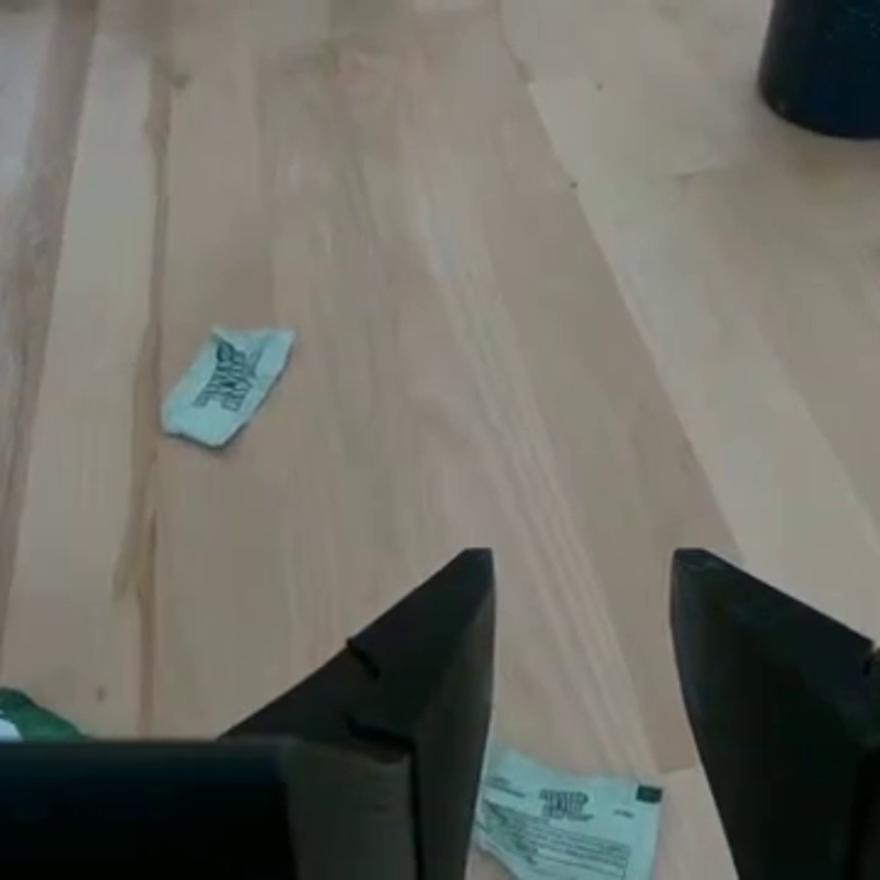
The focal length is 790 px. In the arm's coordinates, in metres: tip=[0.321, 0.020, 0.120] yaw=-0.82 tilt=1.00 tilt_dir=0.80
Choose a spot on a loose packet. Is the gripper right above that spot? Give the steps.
Loose packet: at (558, 820)
Going straight down, the gripper lands at: (577, 797)
Gap right in the picture ≈ -0.005 m
Gap up in the picture ≈ -0.006 m
Picture right, in the arm's axes = (cos(yaw), sin(yaw)) = (cos(-0.82), sin(-0.82)) = (0.682, -0.731)
Picture up, in the arm's axes = (-sin(yaw), cos(yaw)) = (0.731, 0.682)
Move = gap right × picture right + gap up × picture up = -0.005 × (0.682, -0.731) + (-0.006) × (0.731, 0.682) = (-0.008, 0.000) m
New position = tip + move = (0.321, 0.020) + (-0.008, 0.000) = (0.313, 0.020) m
Distance to move = √((-0.008)² + 0.000²) = 0.008 m
Lined up (within 0.02 m)? 0.008 < 0.02, so yes
